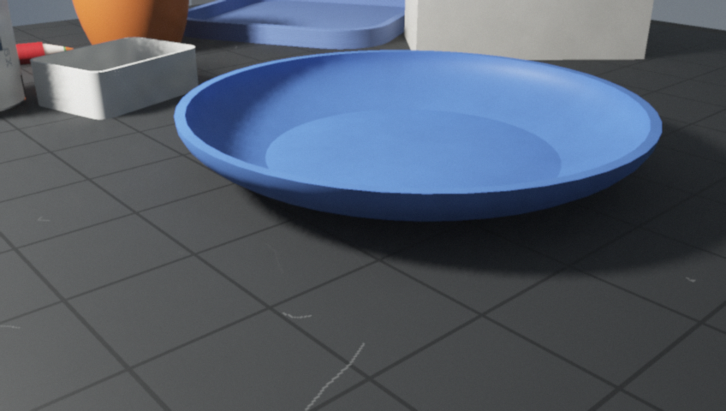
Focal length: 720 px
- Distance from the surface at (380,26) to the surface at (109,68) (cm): 23.3
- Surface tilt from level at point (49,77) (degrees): 90
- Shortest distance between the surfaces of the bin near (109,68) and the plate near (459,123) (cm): 6.9
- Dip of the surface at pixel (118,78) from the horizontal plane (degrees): 90
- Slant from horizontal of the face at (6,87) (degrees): 90
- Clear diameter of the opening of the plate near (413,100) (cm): 22.2
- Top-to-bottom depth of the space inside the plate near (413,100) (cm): 2.7
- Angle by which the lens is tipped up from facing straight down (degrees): 65
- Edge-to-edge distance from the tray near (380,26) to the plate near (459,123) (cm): 14.8
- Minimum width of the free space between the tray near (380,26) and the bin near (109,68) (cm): 13.3
